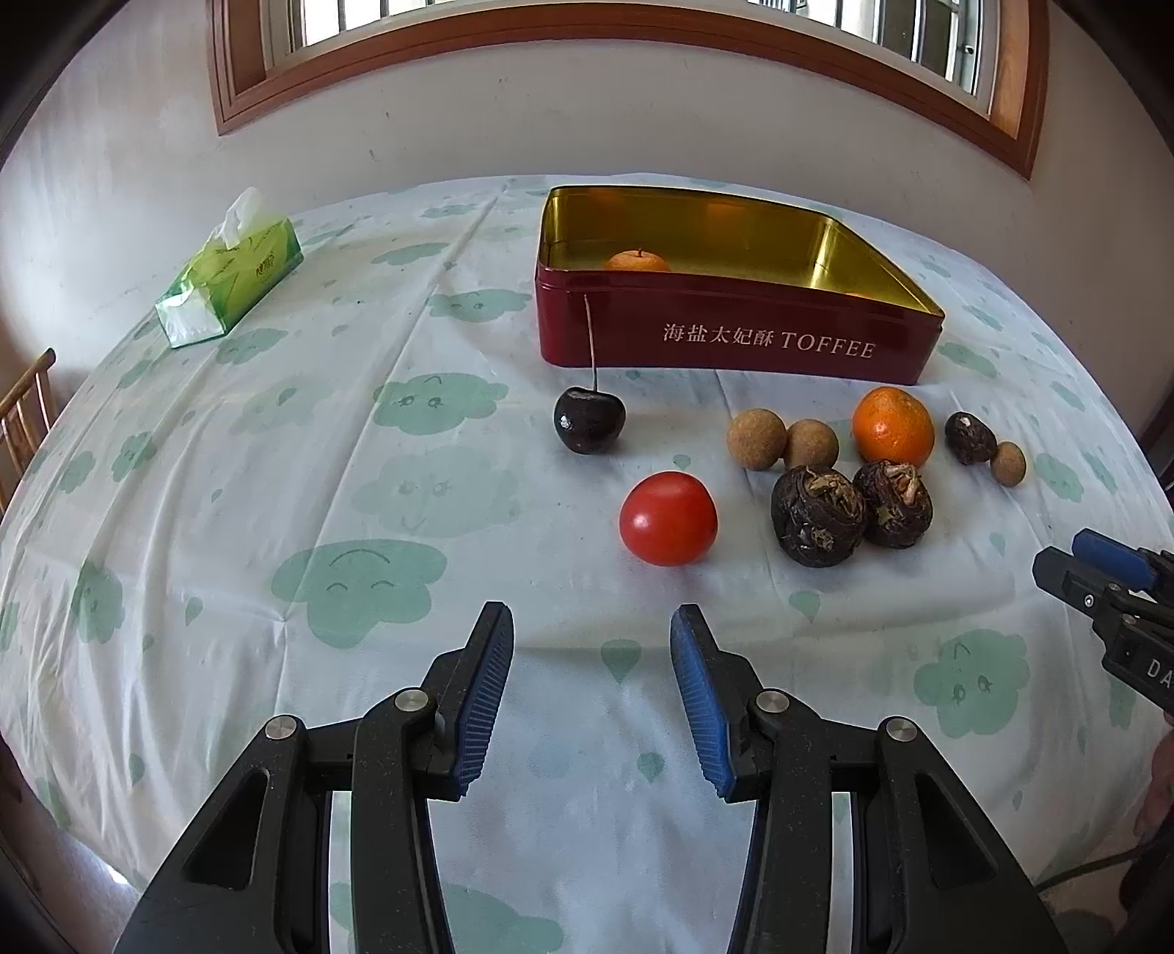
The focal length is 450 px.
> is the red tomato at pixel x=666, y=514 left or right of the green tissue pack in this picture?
right
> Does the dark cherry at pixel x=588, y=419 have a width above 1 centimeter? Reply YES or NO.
YES
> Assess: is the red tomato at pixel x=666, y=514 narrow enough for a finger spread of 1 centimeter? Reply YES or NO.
NO
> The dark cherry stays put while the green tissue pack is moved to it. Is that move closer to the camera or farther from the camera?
closer
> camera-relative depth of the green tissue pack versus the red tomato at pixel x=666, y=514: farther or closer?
farther
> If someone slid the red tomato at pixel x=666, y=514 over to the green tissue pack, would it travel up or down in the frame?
up
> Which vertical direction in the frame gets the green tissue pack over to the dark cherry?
down
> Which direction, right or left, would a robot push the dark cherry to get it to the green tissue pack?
left
